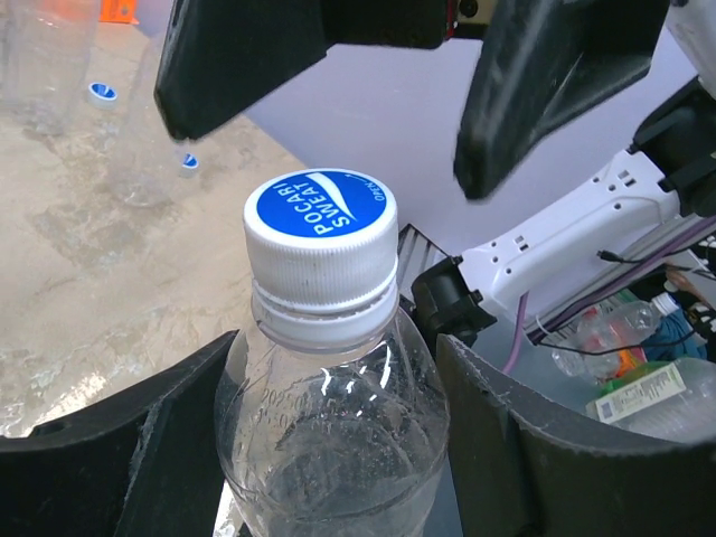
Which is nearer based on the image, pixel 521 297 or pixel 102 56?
pixel 521 297

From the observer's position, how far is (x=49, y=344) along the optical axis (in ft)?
1.075

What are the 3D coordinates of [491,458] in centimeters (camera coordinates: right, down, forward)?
(2.5, 3.7, 8.7)

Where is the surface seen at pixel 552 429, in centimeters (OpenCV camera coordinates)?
(3.2, 2.6, 7.3)

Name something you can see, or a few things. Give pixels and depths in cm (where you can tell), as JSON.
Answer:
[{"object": "small clear ribbed plastic bottle", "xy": [333, 430]}, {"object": "blue-topped white screw cap", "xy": [321, 229], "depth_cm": 7.5}]

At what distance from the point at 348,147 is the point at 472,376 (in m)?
0.666

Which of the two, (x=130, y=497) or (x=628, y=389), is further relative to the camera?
(x=628, y=389)

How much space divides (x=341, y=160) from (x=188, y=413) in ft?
2.241

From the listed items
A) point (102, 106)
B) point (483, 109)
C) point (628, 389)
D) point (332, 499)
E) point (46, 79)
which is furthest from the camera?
point (628, 389)

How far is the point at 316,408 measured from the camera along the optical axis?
0.094 meters

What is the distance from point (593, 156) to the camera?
636 millimetres

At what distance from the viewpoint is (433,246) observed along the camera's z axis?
31.13 inches

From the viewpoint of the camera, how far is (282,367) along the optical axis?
94mm

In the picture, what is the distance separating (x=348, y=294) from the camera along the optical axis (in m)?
0.080

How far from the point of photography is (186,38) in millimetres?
94

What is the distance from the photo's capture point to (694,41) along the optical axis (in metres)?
0.258

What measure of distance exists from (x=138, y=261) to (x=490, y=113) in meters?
0.423

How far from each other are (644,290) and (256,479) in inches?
32.05
